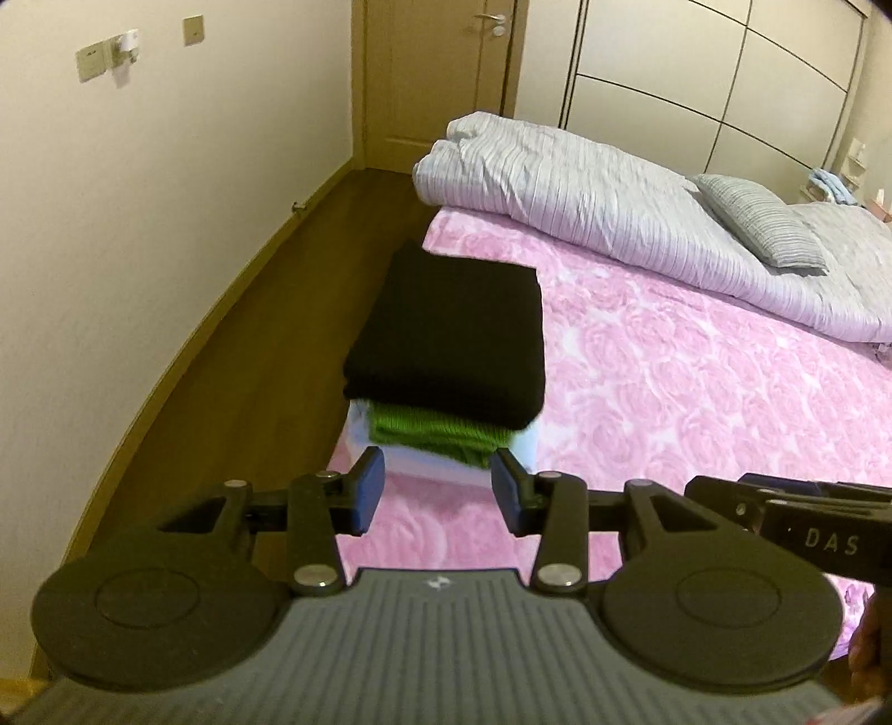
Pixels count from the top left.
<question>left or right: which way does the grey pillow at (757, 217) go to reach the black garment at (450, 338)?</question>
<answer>Left.</answer>
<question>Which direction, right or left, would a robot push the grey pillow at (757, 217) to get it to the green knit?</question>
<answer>Left.</answer>
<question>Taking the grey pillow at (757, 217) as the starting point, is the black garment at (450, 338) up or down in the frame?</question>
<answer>Down.</answer>
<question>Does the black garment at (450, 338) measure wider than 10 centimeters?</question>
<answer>Yes.</answer>
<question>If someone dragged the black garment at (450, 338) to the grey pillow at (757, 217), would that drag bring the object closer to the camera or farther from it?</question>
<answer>Farther.</answer>
